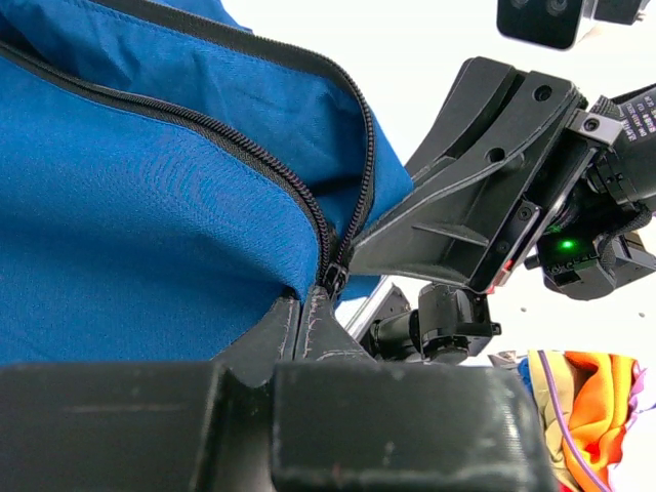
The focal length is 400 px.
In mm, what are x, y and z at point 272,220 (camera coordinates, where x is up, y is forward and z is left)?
(10, 139, 17)

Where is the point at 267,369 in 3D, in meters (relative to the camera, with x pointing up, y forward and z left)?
(-0.022, 0.075, 0.010)

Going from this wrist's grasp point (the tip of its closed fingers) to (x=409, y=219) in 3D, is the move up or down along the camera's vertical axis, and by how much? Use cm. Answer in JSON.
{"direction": "up", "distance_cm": 2.9}

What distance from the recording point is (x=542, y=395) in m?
0.599

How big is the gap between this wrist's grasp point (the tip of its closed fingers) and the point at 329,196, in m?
0.043

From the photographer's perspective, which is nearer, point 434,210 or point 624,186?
point 434,210

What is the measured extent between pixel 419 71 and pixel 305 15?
8.41 inches

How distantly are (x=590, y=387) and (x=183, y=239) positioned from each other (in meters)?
0.661

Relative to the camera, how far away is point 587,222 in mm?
259

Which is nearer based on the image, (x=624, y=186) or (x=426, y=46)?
(x=624, y=186)

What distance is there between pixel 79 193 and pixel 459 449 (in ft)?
0.506

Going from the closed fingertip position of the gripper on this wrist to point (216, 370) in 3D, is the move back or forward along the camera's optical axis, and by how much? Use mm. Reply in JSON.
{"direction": "back", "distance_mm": 110}

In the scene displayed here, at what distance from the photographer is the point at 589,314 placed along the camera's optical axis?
1.370 ft

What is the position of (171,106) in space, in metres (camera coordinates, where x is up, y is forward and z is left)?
(0.054, 0.150, 0.056)

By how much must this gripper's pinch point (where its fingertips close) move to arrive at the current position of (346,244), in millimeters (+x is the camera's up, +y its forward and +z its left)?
(19, 7, -16)

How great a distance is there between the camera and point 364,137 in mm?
153

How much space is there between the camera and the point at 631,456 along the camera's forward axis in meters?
0.509

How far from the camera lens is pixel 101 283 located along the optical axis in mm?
164

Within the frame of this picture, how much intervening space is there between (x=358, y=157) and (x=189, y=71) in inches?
2.94

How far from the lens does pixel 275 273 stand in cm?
13.6

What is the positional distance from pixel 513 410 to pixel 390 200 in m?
0.137

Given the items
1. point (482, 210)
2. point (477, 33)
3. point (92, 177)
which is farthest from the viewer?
point (477, 33)

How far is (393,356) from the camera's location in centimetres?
49.2

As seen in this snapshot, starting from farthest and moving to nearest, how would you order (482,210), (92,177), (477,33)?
1. (477,33)
2. (482,210)
3. (92,177)

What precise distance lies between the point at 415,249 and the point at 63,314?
0.506ft

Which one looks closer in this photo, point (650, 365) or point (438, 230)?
point (438, 230)

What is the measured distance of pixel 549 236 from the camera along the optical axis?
27.4 cm
